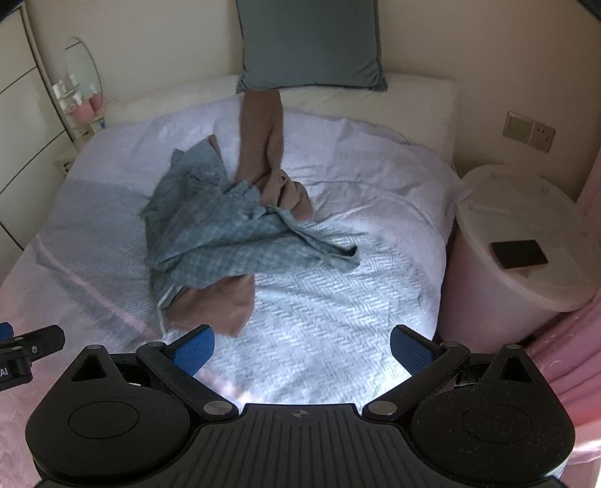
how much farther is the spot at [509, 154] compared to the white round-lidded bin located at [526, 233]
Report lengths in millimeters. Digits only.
124

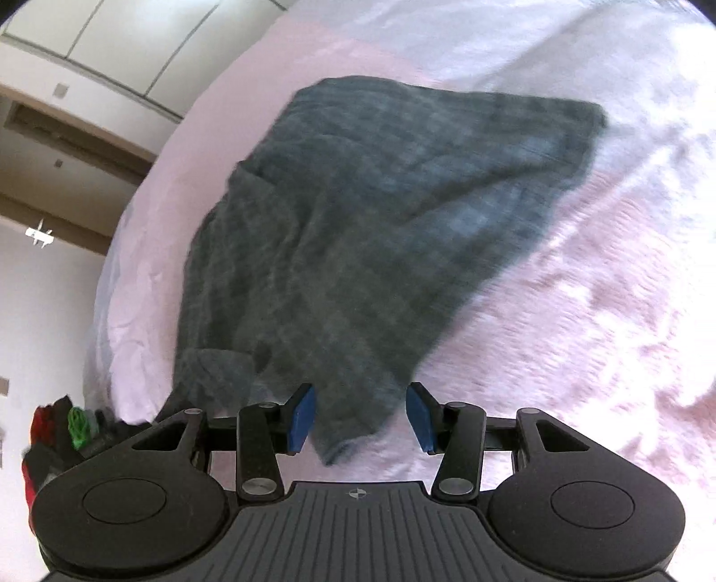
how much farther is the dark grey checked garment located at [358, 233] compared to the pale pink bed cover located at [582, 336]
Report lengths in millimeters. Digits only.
112

